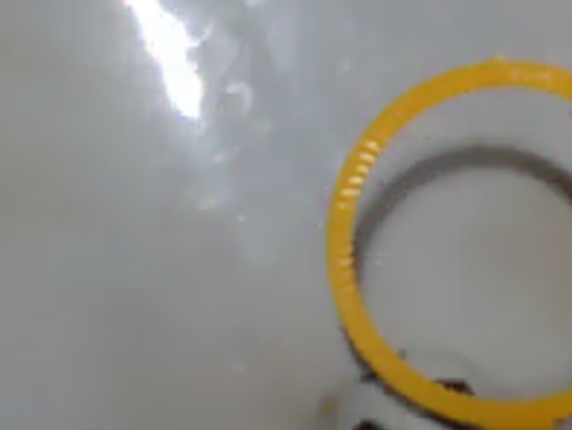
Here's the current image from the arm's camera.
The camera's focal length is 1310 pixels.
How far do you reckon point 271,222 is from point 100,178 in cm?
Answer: 3.7
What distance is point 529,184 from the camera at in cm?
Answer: 27.4
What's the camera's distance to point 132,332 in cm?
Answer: 27.4
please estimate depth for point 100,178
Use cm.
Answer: 27.5
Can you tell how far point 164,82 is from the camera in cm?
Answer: 27.5
